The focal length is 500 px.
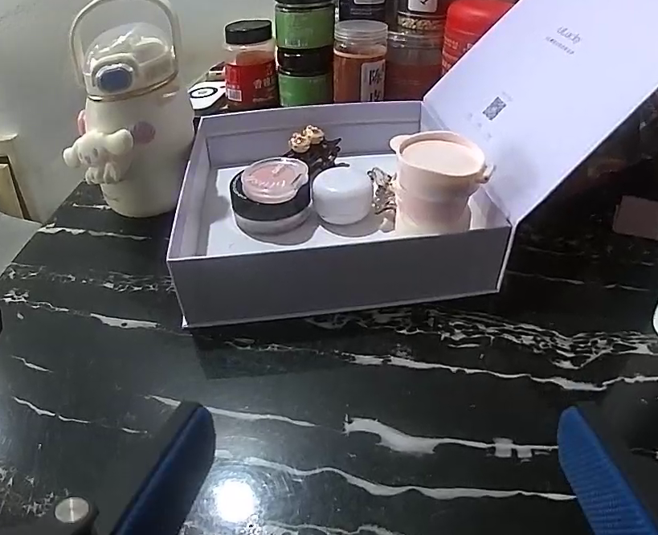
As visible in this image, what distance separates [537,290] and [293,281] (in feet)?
0.589

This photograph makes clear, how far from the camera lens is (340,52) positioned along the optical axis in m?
0.509

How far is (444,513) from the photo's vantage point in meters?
0.224

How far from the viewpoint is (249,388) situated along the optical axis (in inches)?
11.45

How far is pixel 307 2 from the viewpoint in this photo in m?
0.509

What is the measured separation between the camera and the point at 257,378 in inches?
11.65

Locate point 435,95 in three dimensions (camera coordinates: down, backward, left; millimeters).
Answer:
(-170, -456, -102)

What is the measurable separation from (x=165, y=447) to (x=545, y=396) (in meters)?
0.248

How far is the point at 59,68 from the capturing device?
2.468 ft

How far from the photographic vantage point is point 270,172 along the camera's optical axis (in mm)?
395

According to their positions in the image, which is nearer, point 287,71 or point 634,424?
point 634,424

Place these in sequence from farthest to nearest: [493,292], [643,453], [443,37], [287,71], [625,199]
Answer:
[287,71], [443,37], [625,199], [493,292], [643,453]

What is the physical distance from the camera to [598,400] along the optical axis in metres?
0.266

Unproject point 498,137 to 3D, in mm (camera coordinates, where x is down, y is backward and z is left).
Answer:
(-100, -352, -128)

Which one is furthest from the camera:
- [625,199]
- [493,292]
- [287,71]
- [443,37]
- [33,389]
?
[287,71]

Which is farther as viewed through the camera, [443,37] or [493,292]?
[443,37]

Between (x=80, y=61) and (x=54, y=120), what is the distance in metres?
0.577

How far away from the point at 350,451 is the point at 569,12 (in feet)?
1.241

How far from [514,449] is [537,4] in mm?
382

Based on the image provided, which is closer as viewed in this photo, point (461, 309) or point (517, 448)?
point (517, 448)

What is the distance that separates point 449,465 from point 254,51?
51.0 cm

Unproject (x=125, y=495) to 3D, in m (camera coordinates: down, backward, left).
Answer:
(0.041, -0.078, 0.038)

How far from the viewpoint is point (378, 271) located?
31.7 cm
